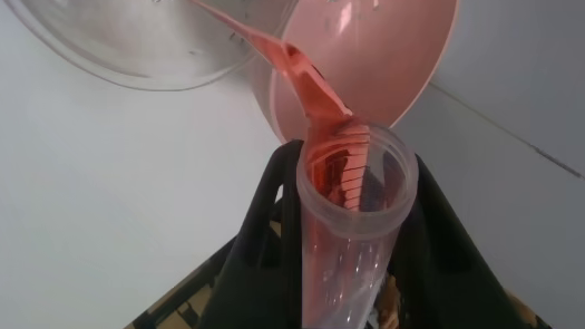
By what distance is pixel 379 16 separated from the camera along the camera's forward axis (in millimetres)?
266

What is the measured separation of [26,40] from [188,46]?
79mm

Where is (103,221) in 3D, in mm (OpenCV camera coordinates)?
(-134, 41, 264)

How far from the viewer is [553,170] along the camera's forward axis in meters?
0.34

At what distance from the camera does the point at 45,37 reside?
0.584 ft

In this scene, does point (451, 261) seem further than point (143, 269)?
No

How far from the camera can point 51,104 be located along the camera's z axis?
19.8 cm

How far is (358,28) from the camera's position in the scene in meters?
0.27

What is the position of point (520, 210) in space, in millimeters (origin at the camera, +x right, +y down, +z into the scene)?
(251, 50, 379)

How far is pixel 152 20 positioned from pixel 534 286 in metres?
0.45

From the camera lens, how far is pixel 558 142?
32.0 cm

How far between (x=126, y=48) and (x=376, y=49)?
0.17m

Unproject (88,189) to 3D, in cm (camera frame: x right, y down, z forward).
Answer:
(-13.2, 1.6, 24.2)

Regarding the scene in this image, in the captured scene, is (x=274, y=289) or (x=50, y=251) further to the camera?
(x=50, y=251)

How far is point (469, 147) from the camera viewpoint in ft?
1.35

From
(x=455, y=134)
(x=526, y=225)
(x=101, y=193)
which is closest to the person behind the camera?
(x=101, y=193)

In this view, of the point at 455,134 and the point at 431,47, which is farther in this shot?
the point at 455,134

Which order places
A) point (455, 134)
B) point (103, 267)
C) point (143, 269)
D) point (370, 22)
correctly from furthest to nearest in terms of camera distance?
point (455, 134) > point (143, 269) > point (103, 267) > point (370, 22)

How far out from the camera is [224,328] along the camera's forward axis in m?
0.07

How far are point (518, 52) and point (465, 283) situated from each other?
291mm

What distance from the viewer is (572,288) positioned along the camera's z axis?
351 millimetres

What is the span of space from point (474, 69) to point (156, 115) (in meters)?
0.29

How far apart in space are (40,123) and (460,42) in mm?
337
